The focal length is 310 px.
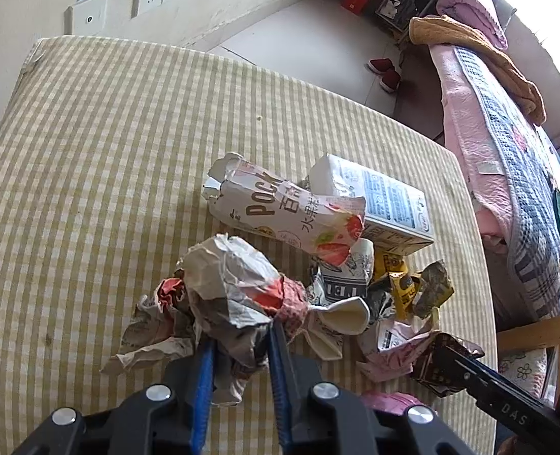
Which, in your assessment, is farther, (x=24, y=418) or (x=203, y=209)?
(x=203, y=209)

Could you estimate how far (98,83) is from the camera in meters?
0.214

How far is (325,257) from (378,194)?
85 millimetres

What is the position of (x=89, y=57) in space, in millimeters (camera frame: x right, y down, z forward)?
(-170, -166, 221)

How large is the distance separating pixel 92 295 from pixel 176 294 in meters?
0.073

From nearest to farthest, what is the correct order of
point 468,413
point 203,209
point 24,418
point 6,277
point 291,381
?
point 291,381 < point 24,418 < point 6,277 < point 203,209 < point 468,413

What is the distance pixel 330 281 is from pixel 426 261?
5.96 inches

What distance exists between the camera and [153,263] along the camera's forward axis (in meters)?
0.180

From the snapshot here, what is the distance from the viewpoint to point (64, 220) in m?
0.163

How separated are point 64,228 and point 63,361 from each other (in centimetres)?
8.2

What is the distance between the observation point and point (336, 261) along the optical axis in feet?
0.602

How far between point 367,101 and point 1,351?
55.24 inches

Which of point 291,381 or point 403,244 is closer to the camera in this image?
point 291,381

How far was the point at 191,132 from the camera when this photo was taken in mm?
232

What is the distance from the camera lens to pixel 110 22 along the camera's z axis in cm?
45.0

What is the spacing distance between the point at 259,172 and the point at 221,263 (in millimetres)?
91

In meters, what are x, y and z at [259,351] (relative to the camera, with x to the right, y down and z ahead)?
(-0.007, 0.044, 0.105)

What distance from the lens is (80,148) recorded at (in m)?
0.186

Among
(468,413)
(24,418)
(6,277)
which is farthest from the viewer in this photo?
(468,413)

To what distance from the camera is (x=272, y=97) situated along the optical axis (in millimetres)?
290

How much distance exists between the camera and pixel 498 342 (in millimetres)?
506

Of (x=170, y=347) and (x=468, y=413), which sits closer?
(x=170, y=347)

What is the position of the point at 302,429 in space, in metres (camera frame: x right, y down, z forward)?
(0.007, 0.048, 0.063)
